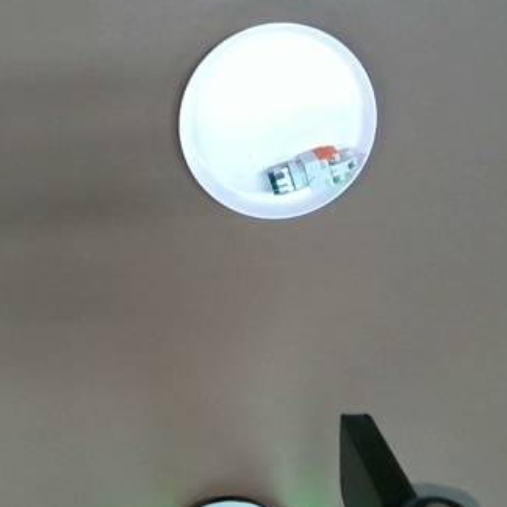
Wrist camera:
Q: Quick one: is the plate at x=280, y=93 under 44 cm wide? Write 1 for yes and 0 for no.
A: 1
